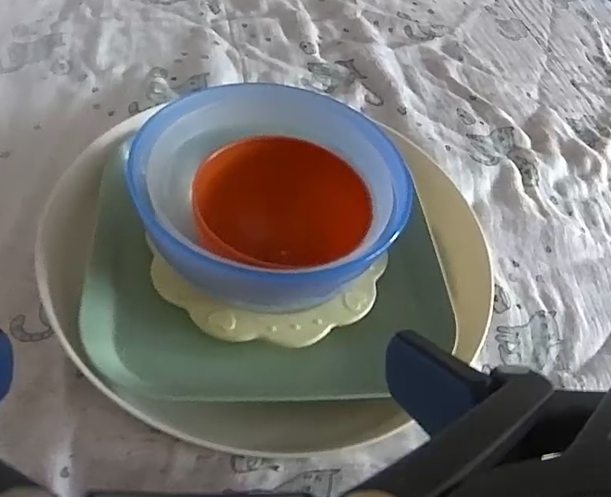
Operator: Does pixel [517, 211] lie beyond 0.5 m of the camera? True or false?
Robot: false
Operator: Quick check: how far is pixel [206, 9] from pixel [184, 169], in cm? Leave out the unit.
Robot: 22.1
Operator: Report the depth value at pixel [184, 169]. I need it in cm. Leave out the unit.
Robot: 21.2
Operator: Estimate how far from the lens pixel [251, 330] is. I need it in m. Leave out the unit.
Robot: 0.211
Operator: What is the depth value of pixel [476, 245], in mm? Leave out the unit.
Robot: 252
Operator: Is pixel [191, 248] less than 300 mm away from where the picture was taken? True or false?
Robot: true
